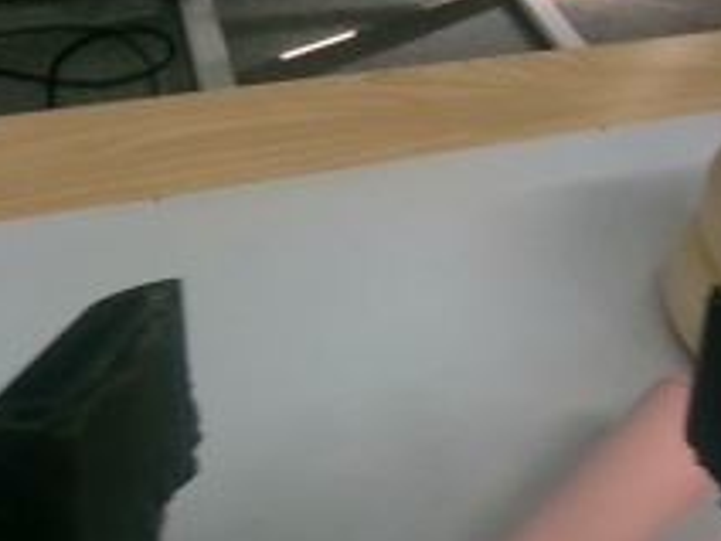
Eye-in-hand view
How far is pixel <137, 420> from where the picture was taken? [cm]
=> Somewhere near 7.8 cm.
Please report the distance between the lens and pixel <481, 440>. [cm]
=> Pixel <481, 440> sits about 22.2 cm away.
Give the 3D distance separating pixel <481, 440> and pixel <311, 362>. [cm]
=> My estimate is 5.9 cm.
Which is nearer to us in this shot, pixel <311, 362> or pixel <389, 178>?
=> The nearer one is pixel <311, 362>.
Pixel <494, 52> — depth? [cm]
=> Close to 160.3 cm.
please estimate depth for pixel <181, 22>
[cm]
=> I'd estimate 157.2 cm.
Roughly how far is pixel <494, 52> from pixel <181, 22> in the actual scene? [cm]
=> Close to 66.3 cm.
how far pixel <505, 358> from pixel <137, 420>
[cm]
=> Roughly 18.1 cm in a straight line.
